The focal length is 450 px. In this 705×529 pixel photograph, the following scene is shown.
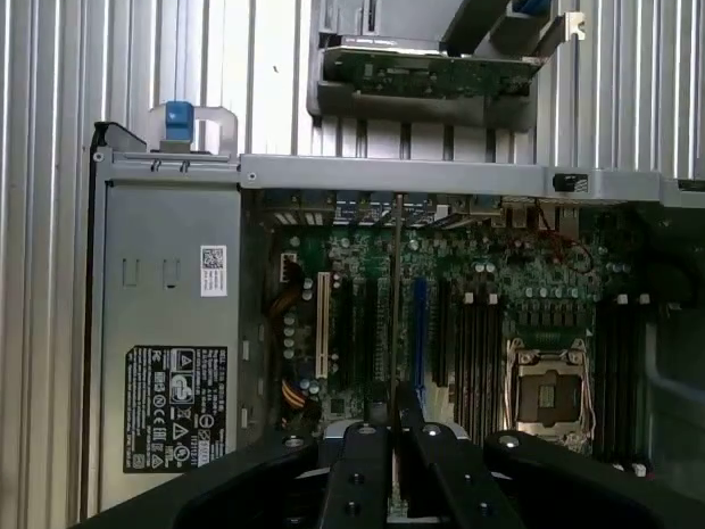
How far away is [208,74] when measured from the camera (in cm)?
38.9

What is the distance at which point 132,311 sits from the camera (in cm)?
22.1

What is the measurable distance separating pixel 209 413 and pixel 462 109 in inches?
12.82

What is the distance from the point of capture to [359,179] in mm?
226

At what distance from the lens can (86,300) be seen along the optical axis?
218 mm

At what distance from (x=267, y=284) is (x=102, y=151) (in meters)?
0.15

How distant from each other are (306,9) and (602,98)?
0.28 m

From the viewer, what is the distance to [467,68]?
331 millimetres

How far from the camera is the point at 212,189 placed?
22.5 cm

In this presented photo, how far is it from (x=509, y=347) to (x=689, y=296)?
0.14 m

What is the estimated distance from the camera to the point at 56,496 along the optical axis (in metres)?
0.37

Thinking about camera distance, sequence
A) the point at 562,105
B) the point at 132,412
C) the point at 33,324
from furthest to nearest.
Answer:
the point at 562,105, the point at 33,324, the point at 132,412

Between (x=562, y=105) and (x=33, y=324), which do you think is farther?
(x=562, y=105)

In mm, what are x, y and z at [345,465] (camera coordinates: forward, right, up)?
(92, -2, -42)

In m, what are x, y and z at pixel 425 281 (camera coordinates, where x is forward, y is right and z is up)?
(0.378, 0.062, -0.014)

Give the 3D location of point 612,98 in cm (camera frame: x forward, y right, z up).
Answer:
(41.8, 24.5, 15.6)

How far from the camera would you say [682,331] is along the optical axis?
358 mm

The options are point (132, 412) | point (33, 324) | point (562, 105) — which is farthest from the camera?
point (562, 105)

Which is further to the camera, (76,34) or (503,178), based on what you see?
(76,34)

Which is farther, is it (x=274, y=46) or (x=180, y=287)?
(x=274, y=46)

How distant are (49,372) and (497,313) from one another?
38.4 centimetres

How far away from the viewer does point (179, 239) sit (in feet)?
0.73

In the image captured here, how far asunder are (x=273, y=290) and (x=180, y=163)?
16.1 cm
